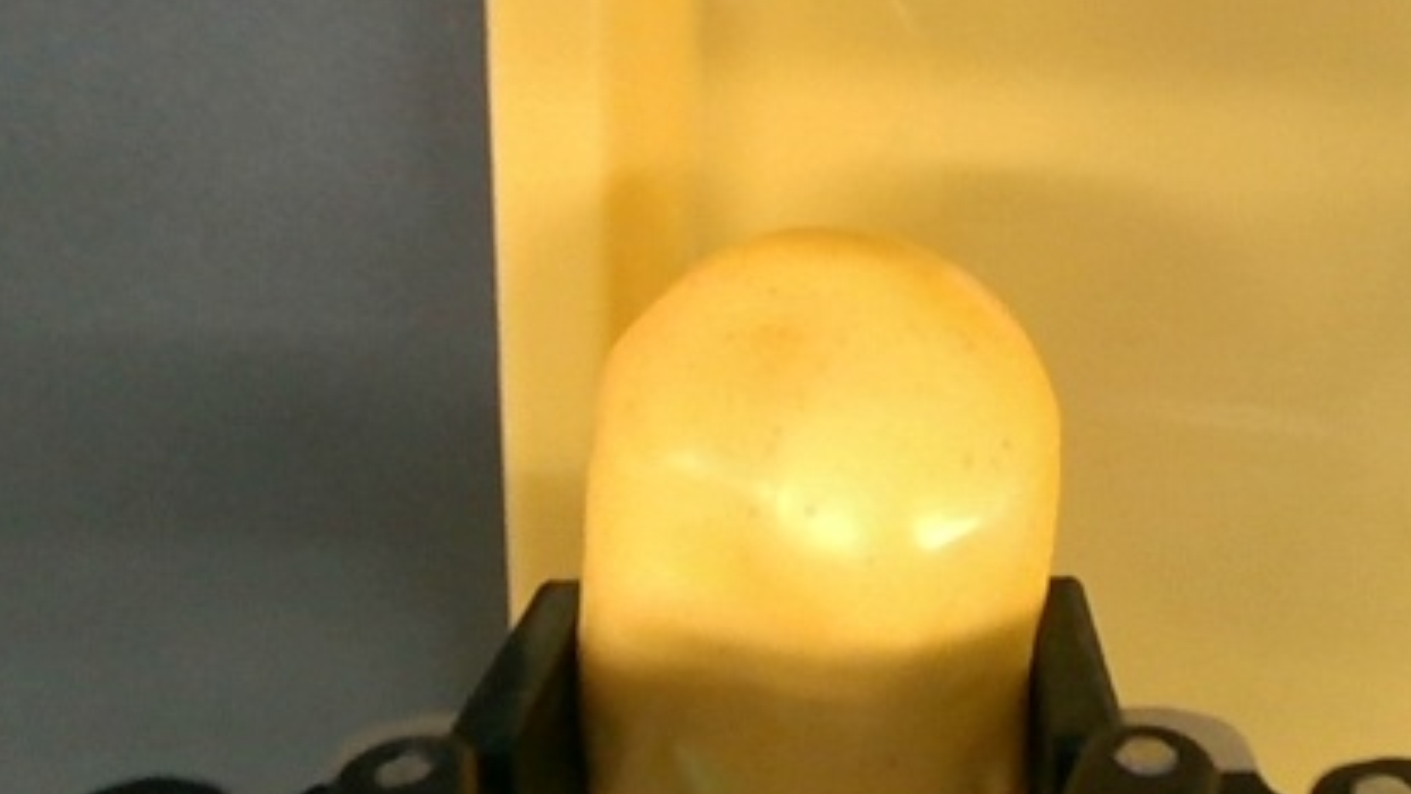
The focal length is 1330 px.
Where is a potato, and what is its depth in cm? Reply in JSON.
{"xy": [823, 567], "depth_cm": 12.7}
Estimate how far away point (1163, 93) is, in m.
0.204
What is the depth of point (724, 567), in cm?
12.9
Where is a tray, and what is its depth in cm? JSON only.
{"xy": [1330, 52], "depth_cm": 20.4}
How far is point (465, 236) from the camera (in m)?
0.203
